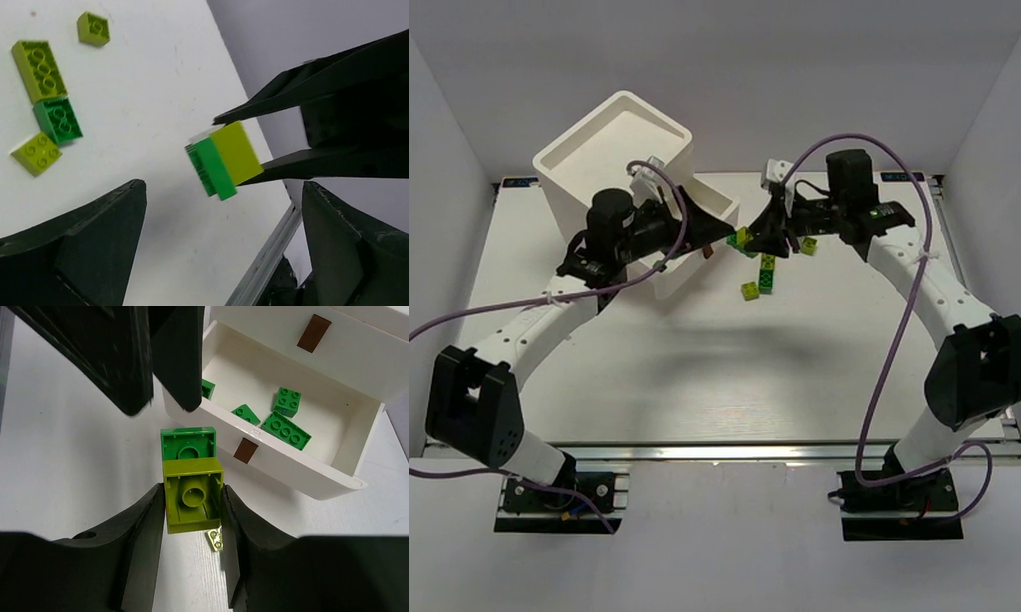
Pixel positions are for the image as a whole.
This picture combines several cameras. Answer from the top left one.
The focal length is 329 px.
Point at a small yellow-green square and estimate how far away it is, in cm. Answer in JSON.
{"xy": [94, 28], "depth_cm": 41.7}
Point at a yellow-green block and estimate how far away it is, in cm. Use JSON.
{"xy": [36, 153], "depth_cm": 32.9}
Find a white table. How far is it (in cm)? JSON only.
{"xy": [157, 72], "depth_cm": 51.9}
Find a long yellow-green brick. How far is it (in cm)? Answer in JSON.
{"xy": [38, 70], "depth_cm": 34.6}
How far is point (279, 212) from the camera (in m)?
0.73
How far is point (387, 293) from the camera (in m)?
0.06
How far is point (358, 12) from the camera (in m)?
0.63
